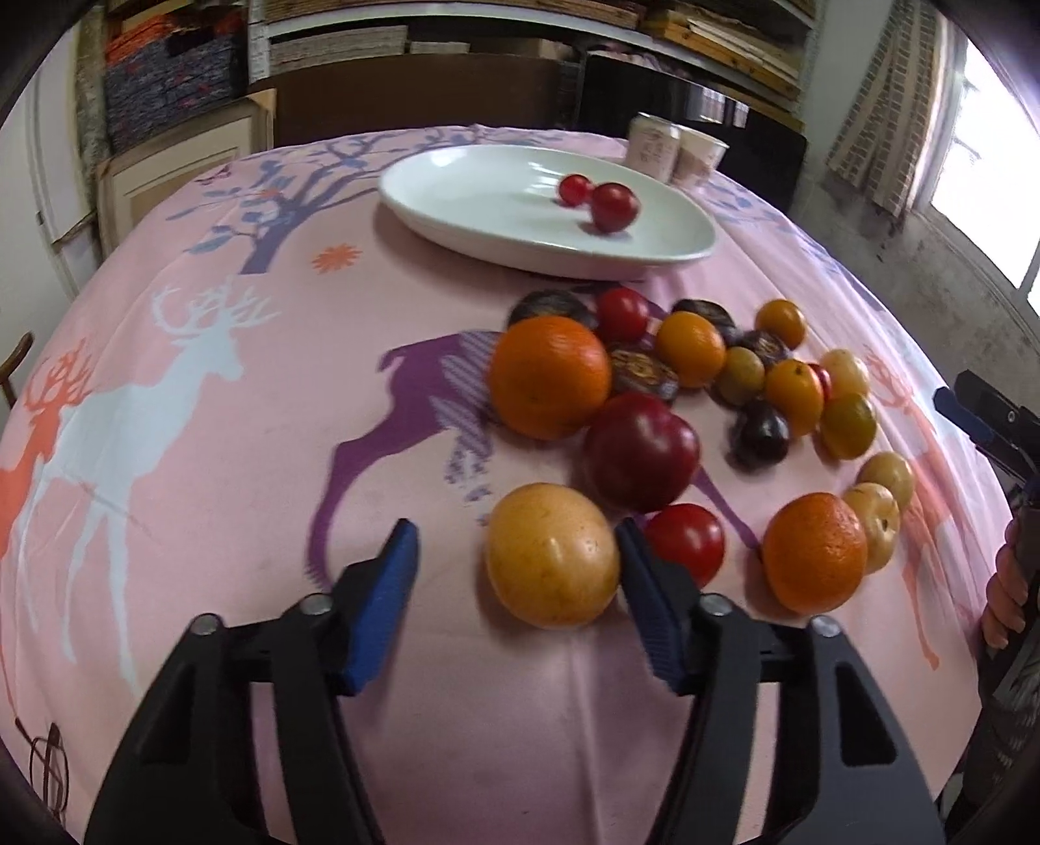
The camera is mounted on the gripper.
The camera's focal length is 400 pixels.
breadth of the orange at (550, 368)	0.04 m
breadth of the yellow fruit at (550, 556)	0.04 m
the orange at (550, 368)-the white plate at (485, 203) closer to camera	The orange
